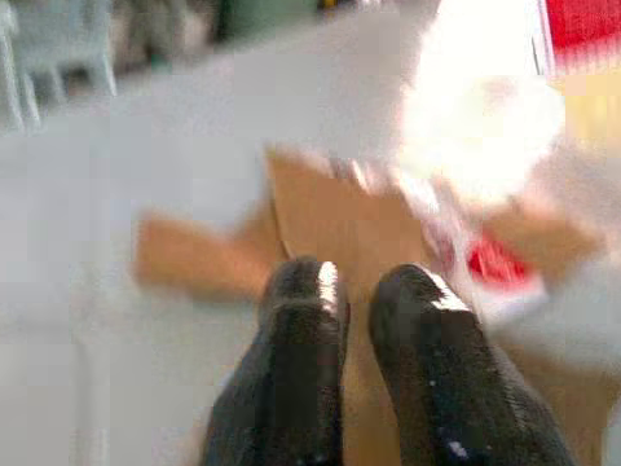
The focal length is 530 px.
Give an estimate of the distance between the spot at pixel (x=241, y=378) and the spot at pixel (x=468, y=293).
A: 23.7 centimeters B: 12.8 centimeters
B
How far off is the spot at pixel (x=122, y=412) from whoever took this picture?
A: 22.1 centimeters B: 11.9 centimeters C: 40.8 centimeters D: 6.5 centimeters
B
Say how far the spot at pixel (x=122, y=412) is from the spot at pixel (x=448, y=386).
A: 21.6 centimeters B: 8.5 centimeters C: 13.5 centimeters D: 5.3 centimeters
B
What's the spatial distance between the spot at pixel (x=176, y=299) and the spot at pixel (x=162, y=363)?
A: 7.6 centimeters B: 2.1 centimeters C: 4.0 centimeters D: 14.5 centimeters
B
